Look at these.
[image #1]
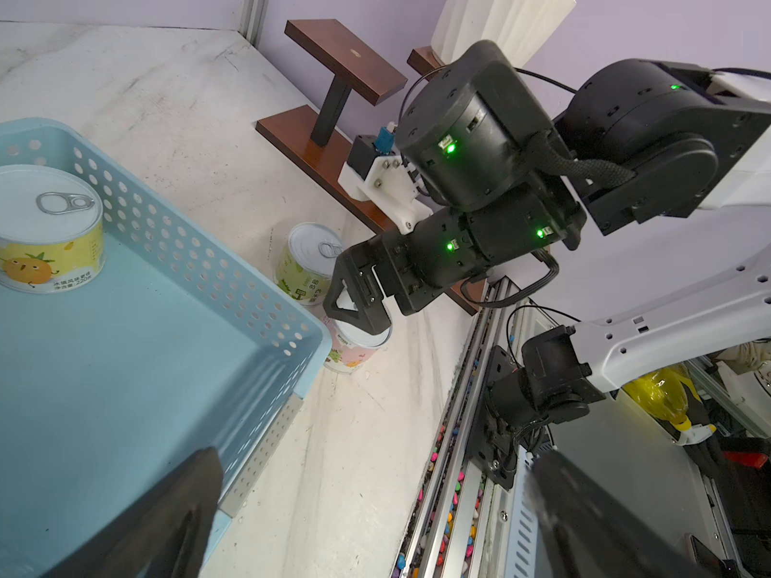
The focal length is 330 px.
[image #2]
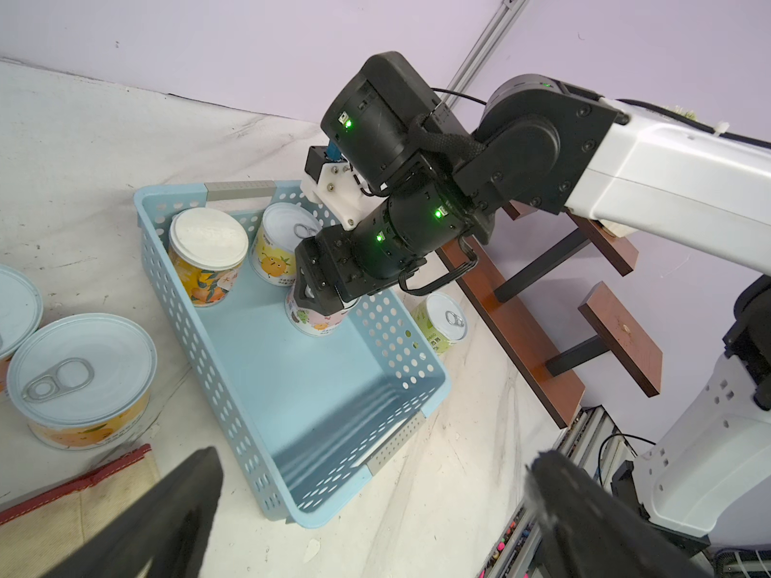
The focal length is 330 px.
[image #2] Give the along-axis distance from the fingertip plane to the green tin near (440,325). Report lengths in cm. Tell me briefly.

31.1 centimeters or so.

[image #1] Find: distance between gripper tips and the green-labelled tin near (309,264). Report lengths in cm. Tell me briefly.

Close to 28.4 centimeters.

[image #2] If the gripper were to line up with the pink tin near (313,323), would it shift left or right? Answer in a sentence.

The answer is left.

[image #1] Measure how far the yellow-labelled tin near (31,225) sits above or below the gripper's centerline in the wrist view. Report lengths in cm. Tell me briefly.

1.8 centimeters up in the wrist view.

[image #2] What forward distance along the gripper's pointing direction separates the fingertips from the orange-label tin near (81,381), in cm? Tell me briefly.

Roughly 10.2 centimeters ahead of the tips.

